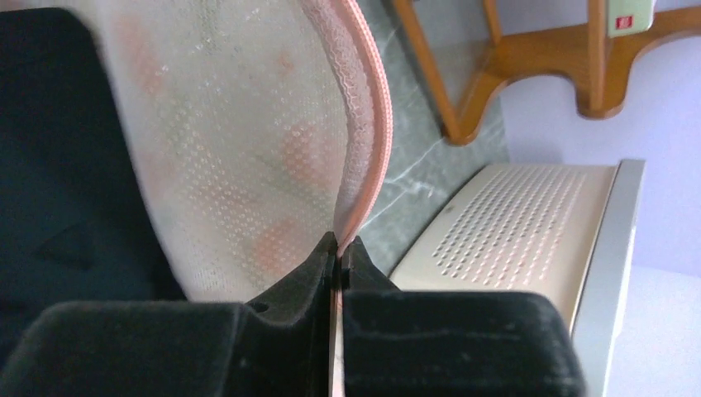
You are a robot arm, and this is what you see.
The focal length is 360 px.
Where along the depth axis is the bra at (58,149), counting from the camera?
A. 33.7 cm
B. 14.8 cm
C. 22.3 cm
B
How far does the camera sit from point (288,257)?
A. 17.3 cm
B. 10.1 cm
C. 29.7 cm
A
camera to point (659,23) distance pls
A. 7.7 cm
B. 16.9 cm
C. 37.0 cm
C
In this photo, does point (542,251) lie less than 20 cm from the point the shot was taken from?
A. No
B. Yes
A
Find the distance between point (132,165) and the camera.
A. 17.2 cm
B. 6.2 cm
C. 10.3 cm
A
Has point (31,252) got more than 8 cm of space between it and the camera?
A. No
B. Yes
B
